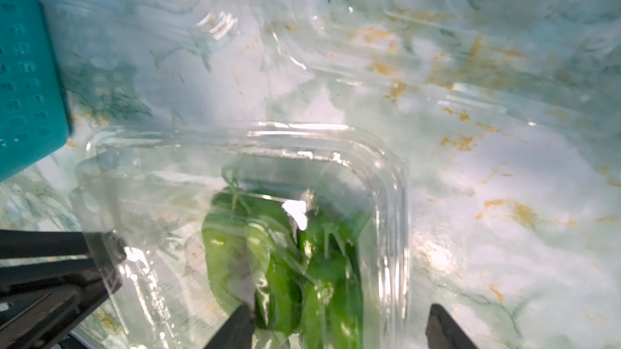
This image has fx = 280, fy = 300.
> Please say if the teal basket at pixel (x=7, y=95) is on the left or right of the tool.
Pretty sure it's left.
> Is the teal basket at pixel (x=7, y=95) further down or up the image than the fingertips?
The teal basket at pixel (x=7, y=95) is further up in the image.
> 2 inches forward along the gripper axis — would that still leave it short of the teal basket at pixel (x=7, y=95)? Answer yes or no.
yes
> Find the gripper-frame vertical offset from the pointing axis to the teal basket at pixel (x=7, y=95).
The gripper should go 1.7 inches up.
